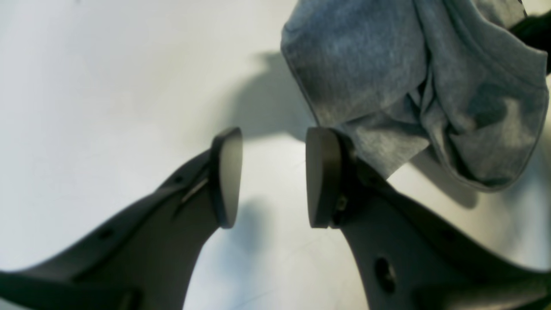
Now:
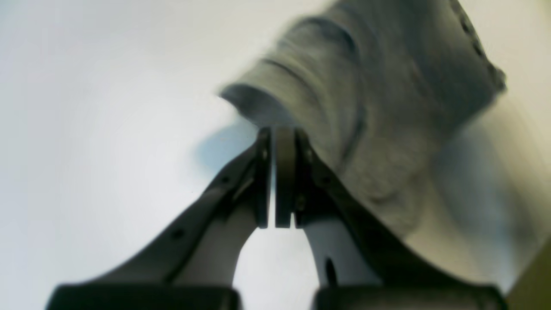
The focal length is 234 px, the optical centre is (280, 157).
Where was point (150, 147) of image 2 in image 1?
[161, 74]
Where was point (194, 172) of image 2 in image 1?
[215, 111]
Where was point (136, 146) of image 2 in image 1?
[144, 71]
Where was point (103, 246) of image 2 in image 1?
[87, 187]
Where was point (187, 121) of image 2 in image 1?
[210, 52]
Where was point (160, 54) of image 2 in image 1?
out of view
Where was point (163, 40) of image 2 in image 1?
out of view
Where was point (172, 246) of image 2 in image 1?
on the gripper
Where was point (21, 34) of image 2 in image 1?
out of view
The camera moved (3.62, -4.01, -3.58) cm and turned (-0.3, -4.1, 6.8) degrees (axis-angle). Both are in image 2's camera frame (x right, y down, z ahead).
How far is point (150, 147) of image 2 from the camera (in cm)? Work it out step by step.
Same point in image 1: (161, 74)
Lens distortion: small
Without the rotation = (161, 74) rotated by (0.3, 4.1, -6.8) degrees = (173, 89)
Shift in y = 89 − 147 = -58 px
Pixels from centre = 89 − 157 = -68 px
Depth = (focal length × move down − pixels from centre × move ahead) ÷ shift = (234 × (-4.01) − (-68) × (-3.58)) ÷ (-58) = (-938.34 − 243.44) ÷ (-58) = -1181.78 ÷ (-58) = 20.4 cm
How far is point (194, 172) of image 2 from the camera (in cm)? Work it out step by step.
Same point in image 1: (215, 111)
Lens distortion: small
Without the rotation = (215, 111) rotated by (0.3, 4.1, -6.8) degrees = (228, 117)
Shift in y = 117 − 172 = -55 px
Pixels from centre = 117 − 157 = -40 px
Depth = (focal length × move down − pixels from centre × move ahead) ÷ shift = (234 × (-4.01) − (-40) × (-3.58)) ÷ (-55) = (-938.34 − 143.2) ÷ (-55) = -1081.54 ÷ (-55) = 19.7 cm
